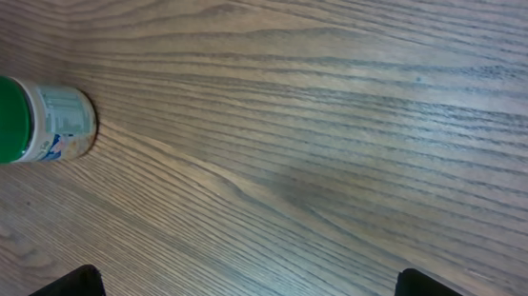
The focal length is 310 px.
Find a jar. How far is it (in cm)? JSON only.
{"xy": [25, 122], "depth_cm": 22.2}
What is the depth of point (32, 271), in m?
0.339
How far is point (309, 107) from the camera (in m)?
0.214
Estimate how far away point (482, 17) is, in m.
0.174
